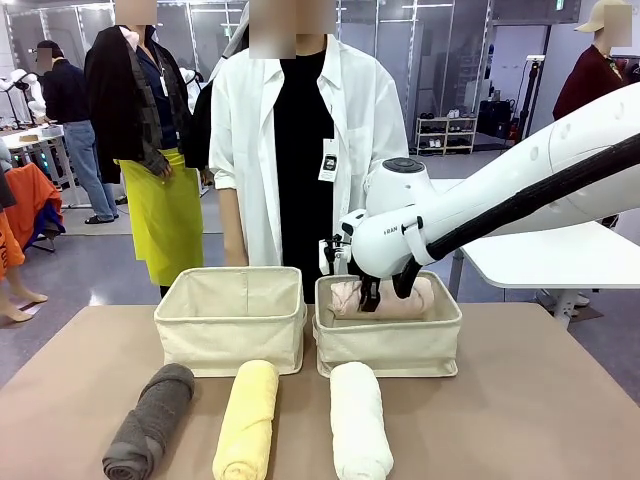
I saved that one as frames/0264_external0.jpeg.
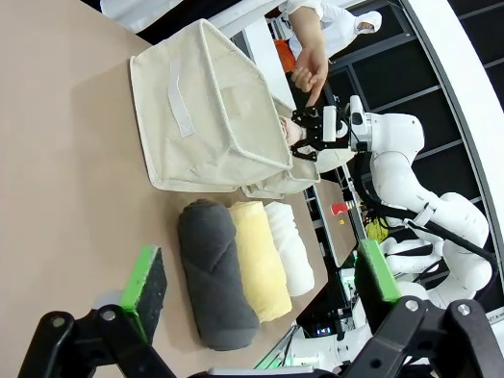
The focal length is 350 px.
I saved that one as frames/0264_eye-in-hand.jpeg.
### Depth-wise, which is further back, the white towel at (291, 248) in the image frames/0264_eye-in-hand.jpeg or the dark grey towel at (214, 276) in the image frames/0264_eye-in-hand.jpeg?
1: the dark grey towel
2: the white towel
2

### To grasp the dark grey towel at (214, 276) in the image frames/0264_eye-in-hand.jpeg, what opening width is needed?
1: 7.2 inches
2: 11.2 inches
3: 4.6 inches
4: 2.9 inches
4

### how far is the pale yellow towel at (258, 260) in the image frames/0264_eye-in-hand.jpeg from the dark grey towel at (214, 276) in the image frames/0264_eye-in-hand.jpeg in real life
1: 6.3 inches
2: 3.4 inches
1

